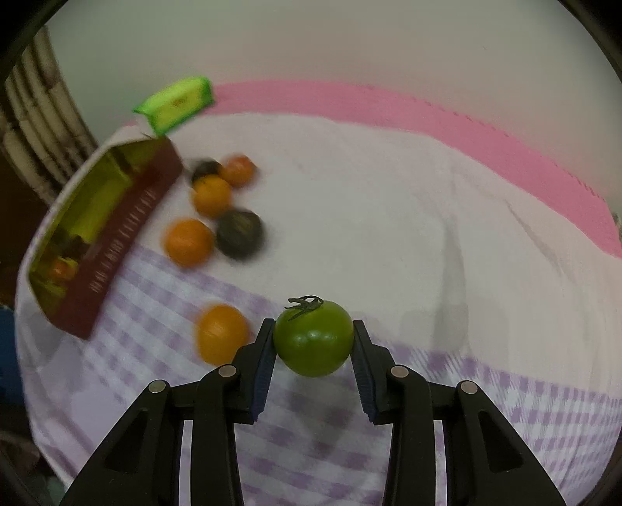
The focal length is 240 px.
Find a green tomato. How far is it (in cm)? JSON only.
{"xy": [313, 338], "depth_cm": 9.1}
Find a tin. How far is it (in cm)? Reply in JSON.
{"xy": [117, 241], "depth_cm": 17.0}
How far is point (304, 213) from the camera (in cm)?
19.7
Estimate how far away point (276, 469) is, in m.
0.108
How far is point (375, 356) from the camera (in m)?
0.085
